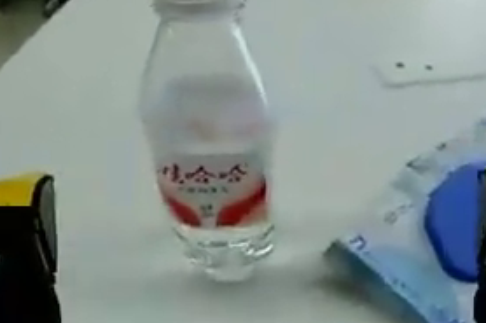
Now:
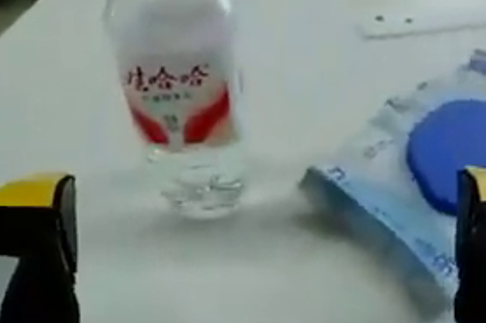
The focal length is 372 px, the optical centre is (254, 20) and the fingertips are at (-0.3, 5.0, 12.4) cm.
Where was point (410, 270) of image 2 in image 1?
out of view
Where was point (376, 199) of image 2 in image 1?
[395, 267]
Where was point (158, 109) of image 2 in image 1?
[193, 199]
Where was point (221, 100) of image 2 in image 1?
[257, 193]
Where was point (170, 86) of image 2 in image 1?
[207, 181]
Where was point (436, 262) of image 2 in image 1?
out of view
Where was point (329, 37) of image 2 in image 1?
[349, 84]
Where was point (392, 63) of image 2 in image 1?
[411, 114]
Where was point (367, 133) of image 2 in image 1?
[389, 197]
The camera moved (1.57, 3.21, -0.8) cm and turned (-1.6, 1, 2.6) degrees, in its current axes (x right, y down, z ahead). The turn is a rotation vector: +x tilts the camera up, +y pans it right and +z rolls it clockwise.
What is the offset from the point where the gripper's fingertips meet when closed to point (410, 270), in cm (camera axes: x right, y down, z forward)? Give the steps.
Match in image 1: out of view, so can't triangulate
Depth by eye ≈ 13.2 cm
Right of the camera ≈ 7.3 cm
Down from the camera ≈ 11.6 cm
From the fingertips = (right, down, depth) - fingertips = (7.3, 11.6, 13.2) - (-0.3, 5.0, 12.4) = (7.6, 6.6, 0.8) cm
Between the fingers? no
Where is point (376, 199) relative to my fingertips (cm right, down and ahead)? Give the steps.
Match in image 1: (395, 267)
Lens distortion: too large to triangulate
Depth by eye ≈ 16.9 cm
Right of the camera ≈ 6.4 cm
Down from the camera ≈ 9.3 cm
From the fingertips = (right, down, depth) - fingertips = (6.4, 9.3, 16.9) - (-0.3, 5.0, 12.4) = (6.7, 4.3, 4.5) cm
Between the fingers? no
